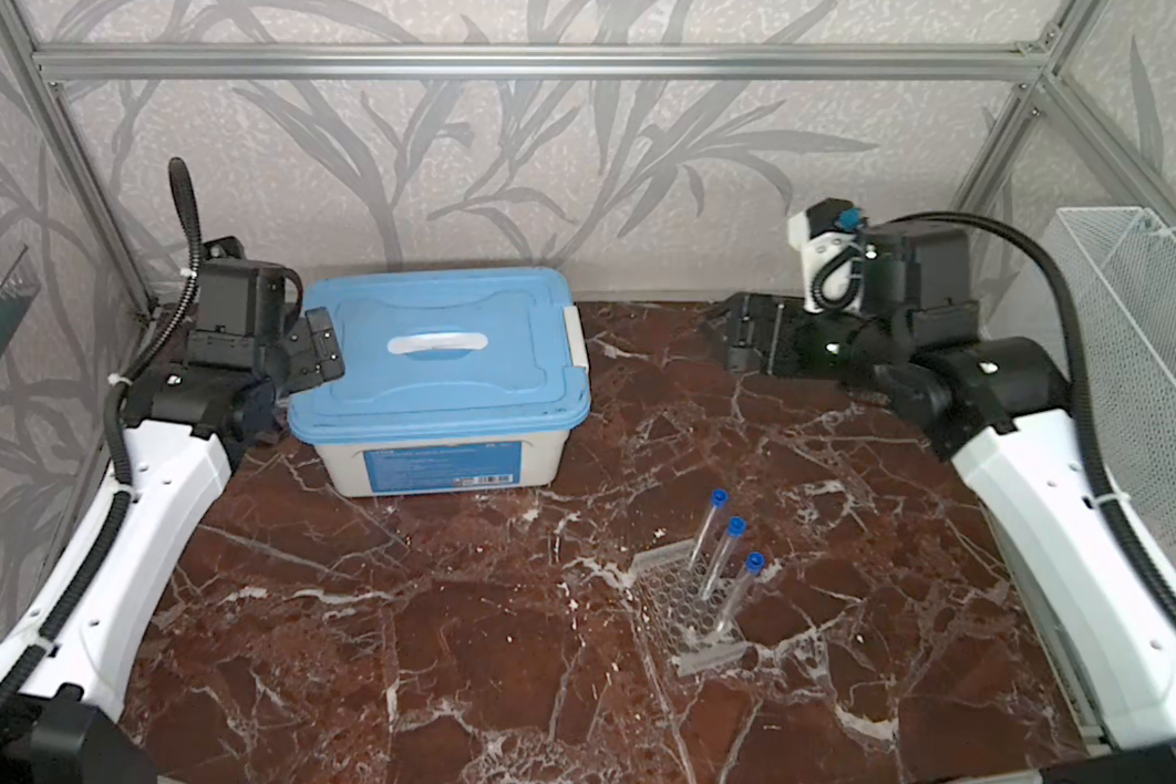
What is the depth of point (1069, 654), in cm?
94.1
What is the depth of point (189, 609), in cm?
92.9
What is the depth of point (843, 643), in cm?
90.3
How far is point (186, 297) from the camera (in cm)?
60.3
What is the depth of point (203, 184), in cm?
112.0
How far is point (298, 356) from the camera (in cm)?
73.8
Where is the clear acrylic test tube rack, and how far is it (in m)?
(703, 635), 0.899 m
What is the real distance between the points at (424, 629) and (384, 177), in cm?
59.5
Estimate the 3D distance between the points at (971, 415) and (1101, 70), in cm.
68.1
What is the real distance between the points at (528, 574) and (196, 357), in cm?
50.3
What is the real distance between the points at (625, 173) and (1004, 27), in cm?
46.9
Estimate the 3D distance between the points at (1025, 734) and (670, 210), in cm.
75.1
